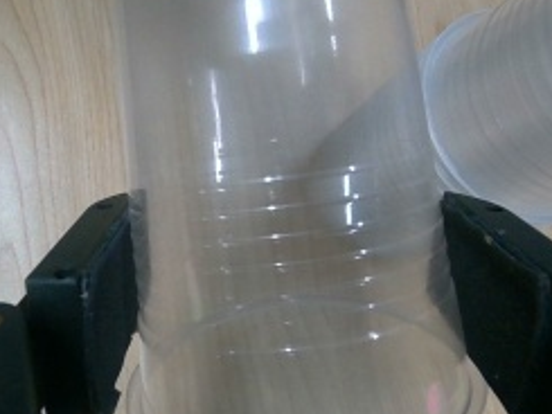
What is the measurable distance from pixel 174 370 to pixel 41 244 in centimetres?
14.2

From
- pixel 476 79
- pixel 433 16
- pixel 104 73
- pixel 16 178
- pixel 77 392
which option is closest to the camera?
pixel 77 392

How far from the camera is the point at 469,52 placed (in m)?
0.140

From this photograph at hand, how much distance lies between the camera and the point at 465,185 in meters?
0.147

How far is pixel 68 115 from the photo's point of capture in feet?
0.665

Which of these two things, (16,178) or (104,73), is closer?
(16,178)

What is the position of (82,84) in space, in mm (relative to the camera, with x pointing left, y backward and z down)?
(85, -207, -54)

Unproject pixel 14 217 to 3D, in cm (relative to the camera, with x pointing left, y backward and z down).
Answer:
(10.4, -18.8, 0.4)

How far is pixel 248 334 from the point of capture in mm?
71

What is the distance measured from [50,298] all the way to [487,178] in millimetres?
122

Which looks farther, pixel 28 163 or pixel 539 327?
pixel 28 163

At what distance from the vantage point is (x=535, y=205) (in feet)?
0.473

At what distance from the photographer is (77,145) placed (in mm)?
201

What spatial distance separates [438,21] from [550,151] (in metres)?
0.177

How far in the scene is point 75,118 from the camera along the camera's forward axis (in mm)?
204

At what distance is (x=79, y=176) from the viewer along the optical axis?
199mm

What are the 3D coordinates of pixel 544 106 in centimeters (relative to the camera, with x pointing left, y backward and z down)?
(-6.3, -11.9, -2.4)

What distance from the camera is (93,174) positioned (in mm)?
201

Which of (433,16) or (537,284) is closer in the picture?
(537,284)

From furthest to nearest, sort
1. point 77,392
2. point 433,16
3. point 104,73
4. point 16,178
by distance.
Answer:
point 433,16 → point 104,73 → point 16,178 → point 77,392

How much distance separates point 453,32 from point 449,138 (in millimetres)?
36

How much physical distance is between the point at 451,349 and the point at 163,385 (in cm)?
4.4

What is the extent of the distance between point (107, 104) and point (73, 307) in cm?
16.9
